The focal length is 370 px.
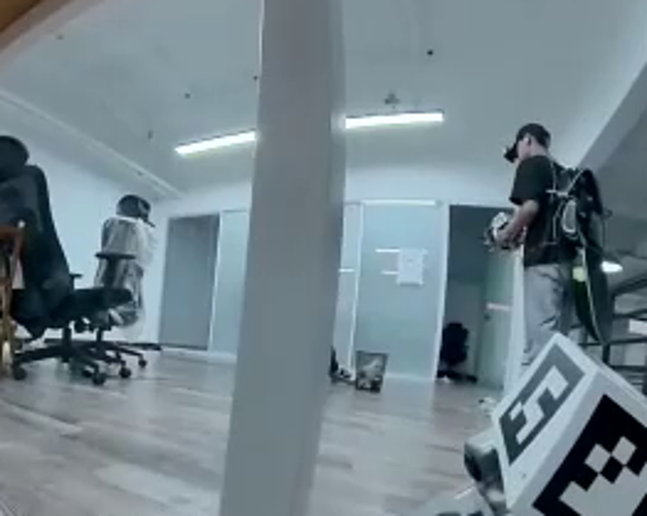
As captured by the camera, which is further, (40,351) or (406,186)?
(406,186)

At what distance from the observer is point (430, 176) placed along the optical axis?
18.167 feet

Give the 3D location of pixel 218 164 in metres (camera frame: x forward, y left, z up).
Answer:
(6.182, 1.616, 1.585)

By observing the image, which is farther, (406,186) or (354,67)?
(406,186)

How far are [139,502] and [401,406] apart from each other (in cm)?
176.7

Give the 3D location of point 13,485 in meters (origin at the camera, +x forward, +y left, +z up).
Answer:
(0.346, 0.447, -0.317)

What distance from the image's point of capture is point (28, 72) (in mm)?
3507

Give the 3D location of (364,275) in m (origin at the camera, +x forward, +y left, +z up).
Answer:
(5.366, -0.551, -0.225)

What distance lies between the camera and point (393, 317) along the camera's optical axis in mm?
5139

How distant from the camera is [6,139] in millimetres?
1181

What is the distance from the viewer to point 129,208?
2383 millimetres

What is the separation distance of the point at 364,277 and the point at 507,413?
5.180 m

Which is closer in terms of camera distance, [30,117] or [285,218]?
[285,218]

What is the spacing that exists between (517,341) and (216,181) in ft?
15.891

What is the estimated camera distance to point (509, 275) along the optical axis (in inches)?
205.64

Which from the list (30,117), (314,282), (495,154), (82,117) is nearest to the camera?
(314,282)

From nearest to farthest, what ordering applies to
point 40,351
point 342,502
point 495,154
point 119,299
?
point 342,502, point 40,351, point 119,299, point 495,154

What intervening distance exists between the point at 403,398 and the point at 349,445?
1.518 meters

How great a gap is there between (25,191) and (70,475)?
50.42 inches

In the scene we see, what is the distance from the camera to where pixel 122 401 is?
42.92 inches

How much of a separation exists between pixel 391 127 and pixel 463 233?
1.744 metres

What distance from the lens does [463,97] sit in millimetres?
5258

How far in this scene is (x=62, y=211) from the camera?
4221 millimetres
